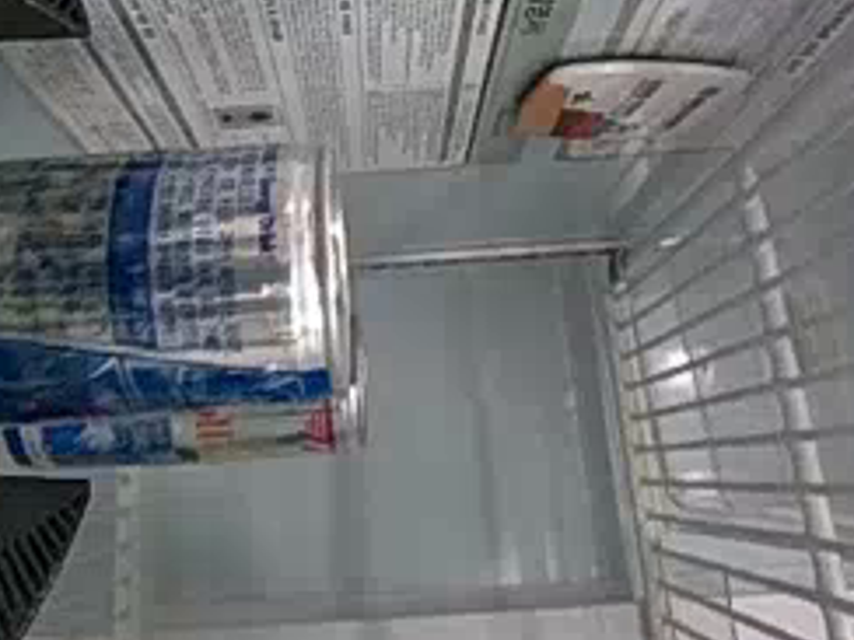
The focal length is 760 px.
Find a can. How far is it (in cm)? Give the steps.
Location: (82, 285)
Edge pixels: (32, 161), (43, 416)
Apparent size = √((43 - 32)² + (416 - 161)²) = 255 px
True size ≈ 4.7 cm
Depth = focal length × true size / apparent size = 760 × 4.7 / 255 = 14.0 cm
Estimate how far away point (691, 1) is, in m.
0.21
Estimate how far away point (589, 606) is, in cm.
39.8
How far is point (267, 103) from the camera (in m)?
0.25
